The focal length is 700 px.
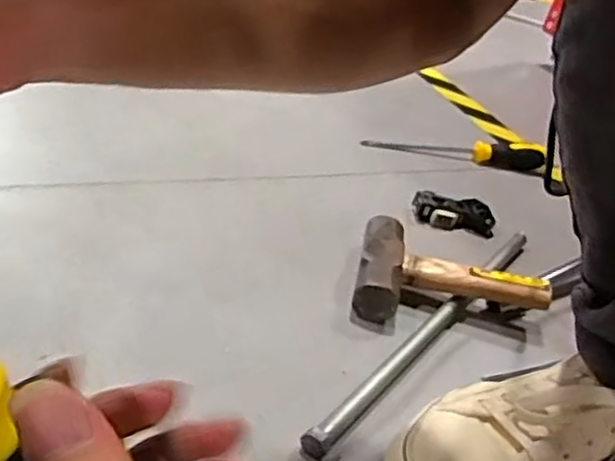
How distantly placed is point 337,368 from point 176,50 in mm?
344

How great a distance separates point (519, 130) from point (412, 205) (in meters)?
0.299

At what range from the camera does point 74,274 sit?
548 mm

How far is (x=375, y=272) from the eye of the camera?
0.562 metres

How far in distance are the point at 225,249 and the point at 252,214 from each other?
72 mm

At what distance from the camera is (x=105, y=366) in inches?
18.64

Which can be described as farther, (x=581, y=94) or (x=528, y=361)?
(x=528, y=361)

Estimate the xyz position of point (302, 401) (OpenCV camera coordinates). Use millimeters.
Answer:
(-3, 120, 492)

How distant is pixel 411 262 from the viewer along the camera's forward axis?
60.6cm

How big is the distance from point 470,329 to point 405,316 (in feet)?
0.200

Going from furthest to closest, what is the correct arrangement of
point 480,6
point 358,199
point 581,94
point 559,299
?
point 358,199, point 559,299, point 480,6, point 581,94

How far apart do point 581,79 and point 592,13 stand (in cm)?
3.3

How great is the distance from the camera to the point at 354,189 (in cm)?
76.7

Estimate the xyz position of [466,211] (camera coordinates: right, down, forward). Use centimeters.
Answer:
(16.6, -2.0, 72.8)

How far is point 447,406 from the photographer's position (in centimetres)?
46.3

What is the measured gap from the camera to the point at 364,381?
513 millimetres

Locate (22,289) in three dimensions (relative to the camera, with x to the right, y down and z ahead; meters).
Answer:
(-0.204, 0.043, 0.516)

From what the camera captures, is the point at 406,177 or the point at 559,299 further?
the point at 406,177

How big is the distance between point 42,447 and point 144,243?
467 mm

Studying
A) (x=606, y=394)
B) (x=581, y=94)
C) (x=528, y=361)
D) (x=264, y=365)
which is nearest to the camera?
(x=581, y=94)

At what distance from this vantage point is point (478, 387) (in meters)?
0.479

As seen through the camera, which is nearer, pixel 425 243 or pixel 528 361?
pixel 528 361

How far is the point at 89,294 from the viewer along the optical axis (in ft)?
1.731
